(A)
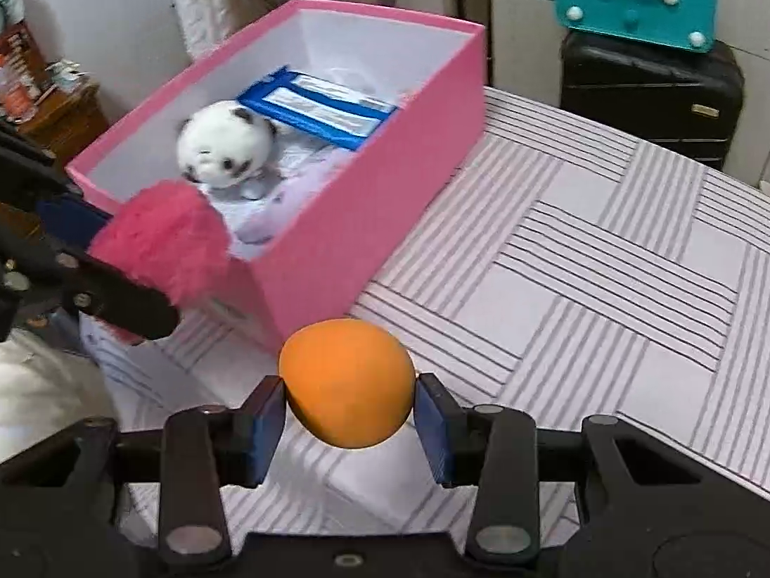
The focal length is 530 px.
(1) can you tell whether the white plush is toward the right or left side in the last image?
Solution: left
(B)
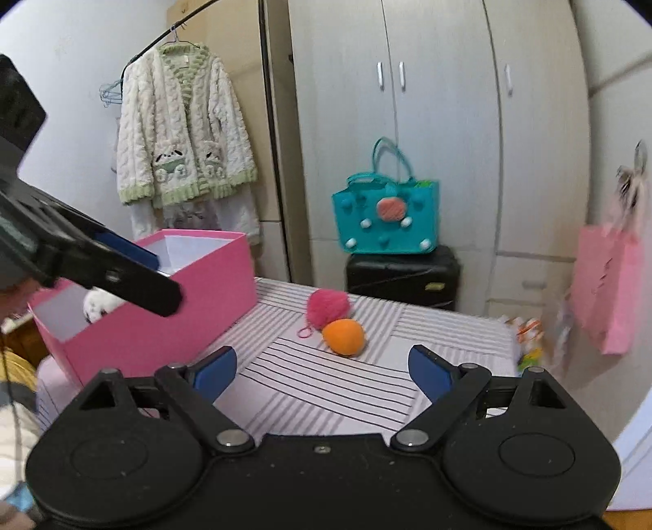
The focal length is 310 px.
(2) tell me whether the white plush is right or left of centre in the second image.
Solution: left
